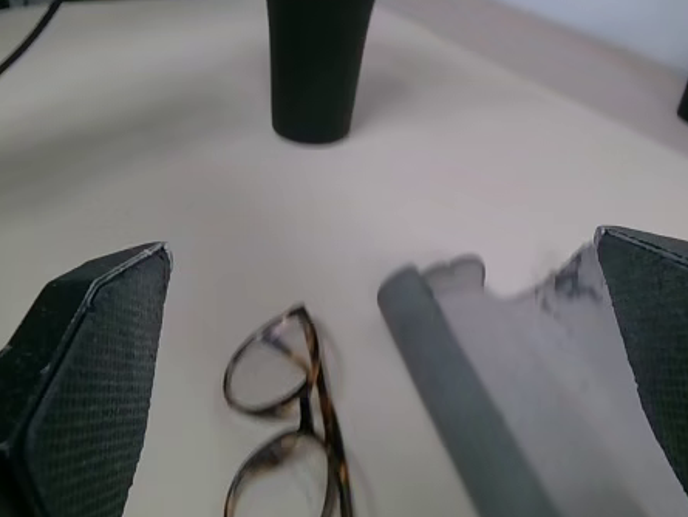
distance from camera to the surface at x=407, y=452 - 25 centimetres
the surface at x=108, y=443 depth (from camera) - 7 centimetres
camera range to the surface at x=235, y=471 - 24 centimetres
the surface at x=282, y=56 rearward offset from the surface at x=480, y=375 - 12 centimetres
sensor-to-surface at x=424, y=316 distance - 28 centimetres
